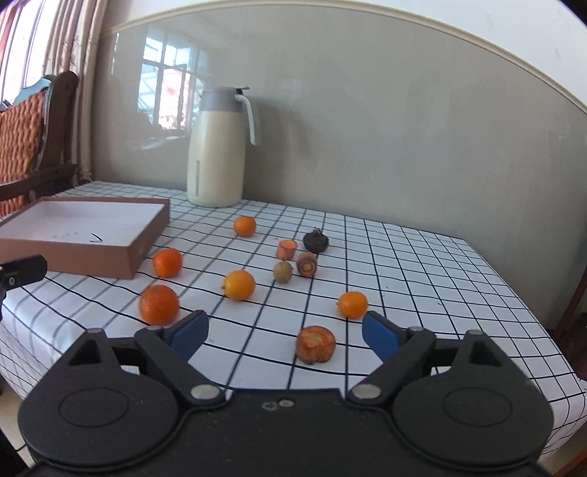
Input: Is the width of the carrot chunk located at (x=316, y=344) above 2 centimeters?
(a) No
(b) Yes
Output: b
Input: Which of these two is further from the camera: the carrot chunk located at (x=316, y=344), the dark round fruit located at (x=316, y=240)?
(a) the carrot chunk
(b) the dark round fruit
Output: b
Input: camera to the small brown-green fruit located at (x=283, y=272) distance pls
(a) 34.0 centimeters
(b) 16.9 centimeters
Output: a
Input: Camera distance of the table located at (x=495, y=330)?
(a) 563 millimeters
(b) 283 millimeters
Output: b
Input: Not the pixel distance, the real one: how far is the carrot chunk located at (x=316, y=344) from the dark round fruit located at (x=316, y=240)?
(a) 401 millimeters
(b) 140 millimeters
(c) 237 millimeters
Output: c
